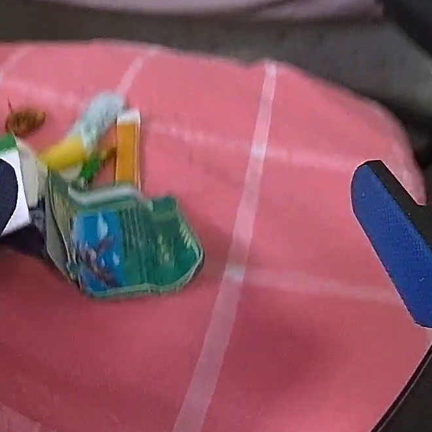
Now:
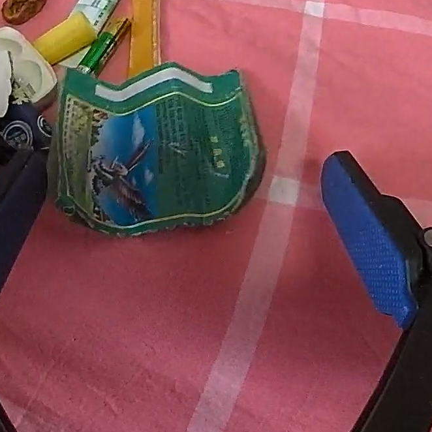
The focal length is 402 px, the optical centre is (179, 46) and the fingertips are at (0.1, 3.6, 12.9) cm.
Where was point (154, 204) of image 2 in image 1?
[122, 278]
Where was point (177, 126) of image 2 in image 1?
[137, 227]
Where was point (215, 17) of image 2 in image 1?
[180, 153]
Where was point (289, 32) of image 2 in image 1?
[238, 166]
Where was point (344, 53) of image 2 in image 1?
[279, 182]
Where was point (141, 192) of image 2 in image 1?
[110, 269]
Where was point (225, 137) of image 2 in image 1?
[169, 239]
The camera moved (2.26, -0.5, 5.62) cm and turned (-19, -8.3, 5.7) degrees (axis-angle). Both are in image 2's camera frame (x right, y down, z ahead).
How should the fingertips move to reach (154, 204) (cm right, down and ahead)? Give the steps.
In image 1: (122, 278)
Lens distortion: too large to triangulate
Depth ≈ 11.7 cm
Right of the camera ≈ -0.8 cm
Down from the camera ≈ 4.9 cm
From the fingertips = (right, down, depth) - fingertips = (-0.8, 4.9, 11.7) - (0.1, 3.6, 12.9) = (-0.9, 1.3, -1.2) cm
Between the fingers? yes
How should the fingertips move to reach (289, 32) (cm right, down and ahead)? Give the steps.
In image 1: (238, 166)
Lens distortion: small
With the camera's turn undone = (238, 166) rotated by (19, 8.3, -5.7) degrees = (301, 22)
Parallax in x = 301 - 289 = 12 px
Pixels from centre = 301 - 179 = 122 px
Depth = (focal length * move right - pixels from centre * move ahead) / parallax = (402 * 2.26 - 122 * 5.62) / 12 = (908.52 - 685.64) / 12 = 222.88 / 12 = 18.6 cm
Right of the camera = (x - centre x) * depth / focal length = (289 - 179) * 18.6 / 402 = 5.1 cm
Down from the camera = (y - centre y) * depth / focal length = (32 - 46) * 18.6 / 402 = -0.6 cm
From the fingertips = (right, down, depth) - fingertips = (5.1, -0.6, 18.6) - (0.1, 3.6, 12.9) = (5.0, -4.2, 5.7) cm
Between the fingers? no
